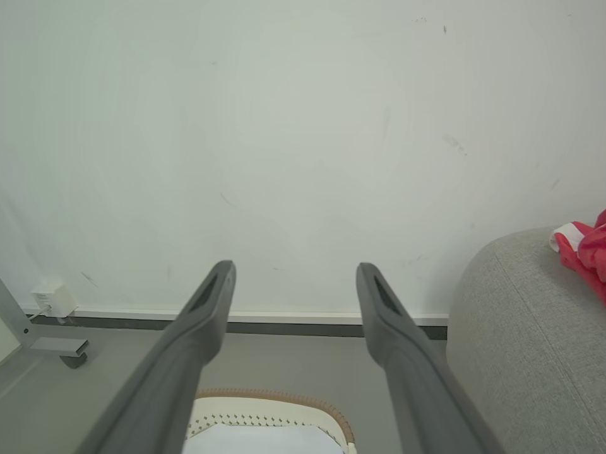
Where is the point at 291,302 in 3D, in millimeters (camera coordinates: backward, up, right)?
(-716, -179, -29)

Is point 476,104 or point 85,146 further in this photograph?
point 85,146

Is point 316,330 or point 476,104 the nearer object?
point 476,104

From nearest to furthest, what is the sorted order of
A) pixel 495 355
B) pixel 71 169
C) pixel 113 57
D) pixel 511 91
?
pixel 495 355, pixel 511 91, pixel 113 57, pixel 71 169

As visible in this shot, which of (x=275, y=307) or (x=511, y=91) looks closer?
(x=511, y=91)

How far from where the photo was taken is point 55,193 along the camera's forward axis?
0.710 meters

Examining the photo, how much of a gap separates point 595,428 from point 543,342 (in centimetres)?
8.3

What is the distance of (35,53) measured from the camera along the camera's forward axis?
22.59 inches

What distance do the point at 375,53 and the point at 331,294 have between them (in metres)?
0.460

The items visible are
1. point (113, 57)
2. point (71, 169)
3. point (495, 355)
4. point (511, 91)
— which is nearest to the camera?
point (495, 355)

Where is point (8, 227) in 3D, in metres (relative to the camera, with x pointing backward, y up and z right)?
(-0.790, 0.001, -0.786)

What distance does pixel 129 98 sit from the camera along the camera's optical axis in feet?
1.894

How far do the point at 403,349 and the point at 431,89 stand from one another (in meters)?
0.498

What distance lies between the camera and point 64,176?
0.682m

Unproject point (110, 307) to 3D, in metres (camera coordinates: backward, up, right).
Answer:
(-0.849, -0.228, -0.550)

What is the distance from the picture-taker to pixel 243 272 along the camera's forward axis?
70.2 cm

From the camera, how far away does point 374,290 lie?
9.5cm

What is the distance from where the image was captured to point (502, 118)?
1.561 ft

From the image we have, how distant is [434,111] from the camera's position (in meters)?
0.492

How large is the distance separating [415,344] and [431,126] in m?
0.497

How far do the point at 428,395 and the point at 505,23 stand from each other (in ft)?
1.769

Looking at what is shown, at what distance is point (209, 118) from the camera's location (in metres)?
0.566

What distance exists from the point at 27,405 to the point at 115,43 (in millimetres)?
818
